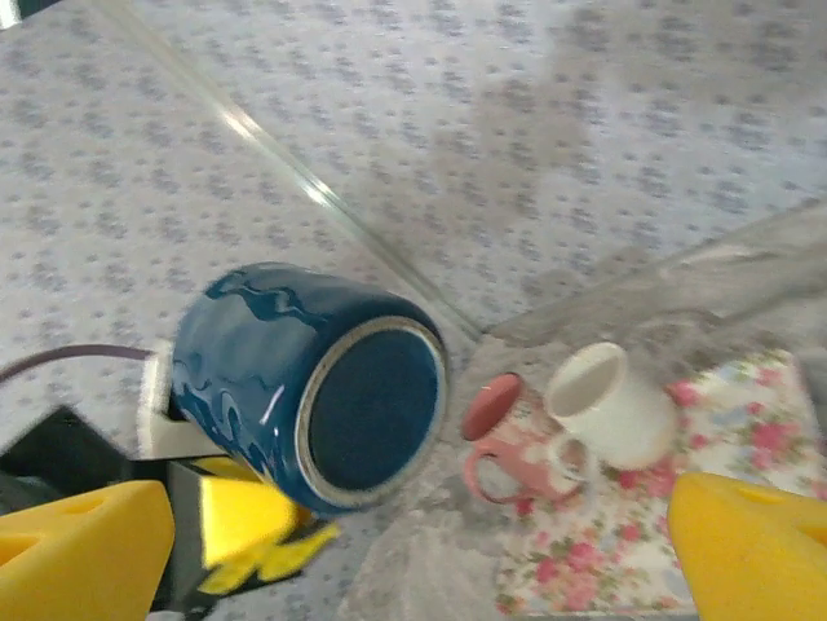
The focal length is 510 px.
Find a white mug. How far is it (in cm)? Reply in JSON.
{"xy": [607, 408], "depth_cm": 43.0}
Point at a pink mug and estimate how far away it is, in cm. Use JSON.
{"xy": [498, 446], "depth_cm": 48.9}
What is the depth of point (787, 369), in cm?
41.8
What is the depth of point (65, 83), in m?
0.80
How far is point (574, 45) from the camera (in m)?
0.56
